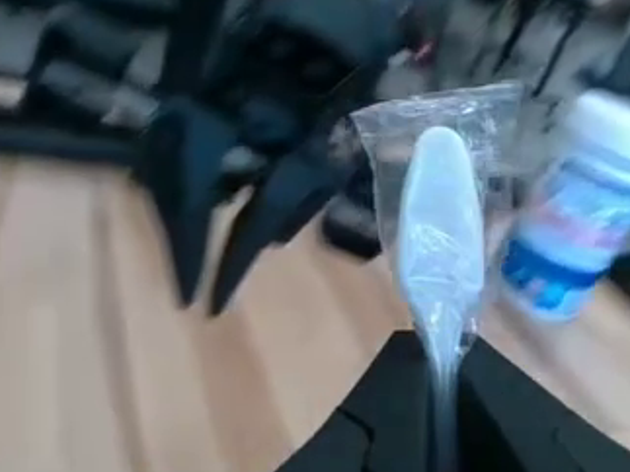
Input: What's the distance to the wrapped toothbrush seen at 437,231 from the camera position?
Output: about 0.103 m
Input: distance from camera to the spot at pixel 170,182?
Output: about 0.272 m
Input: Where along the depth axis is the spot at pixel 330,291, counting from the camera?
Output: about 0.563 m
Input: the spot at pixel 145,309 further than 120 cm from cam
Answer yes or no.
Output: no
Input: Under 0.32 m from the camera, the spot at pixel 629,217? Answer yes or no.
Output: no
